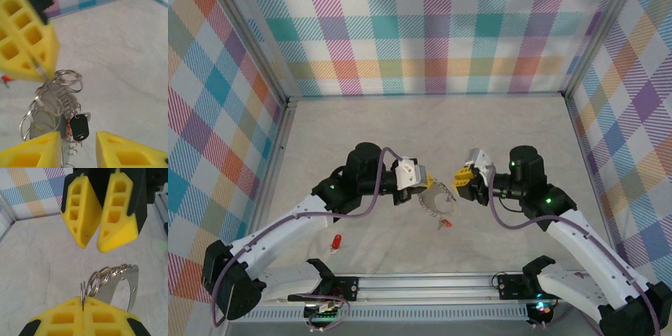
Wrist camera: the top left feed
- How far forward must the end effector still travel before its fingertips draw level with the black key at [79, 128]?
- It's 0.033 meters.
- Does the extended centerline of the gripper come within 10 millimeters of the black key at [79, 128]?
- no
